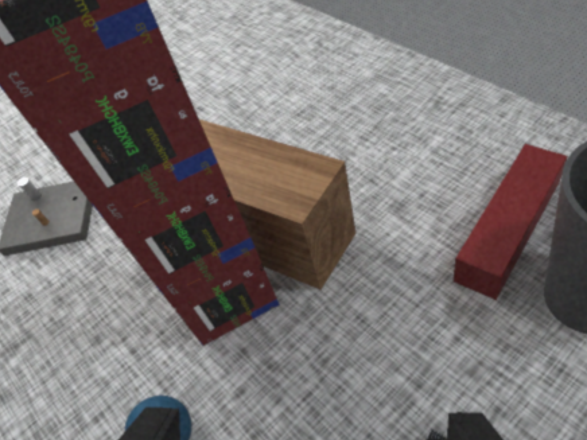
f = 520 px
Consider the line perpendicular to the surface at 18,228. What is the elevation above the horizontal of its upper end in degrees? 90
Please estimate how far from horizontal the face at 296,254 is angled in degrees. 90
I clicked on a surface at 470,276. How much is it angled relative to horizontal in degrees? 90
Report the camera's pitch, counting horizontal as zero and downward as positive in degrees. 49
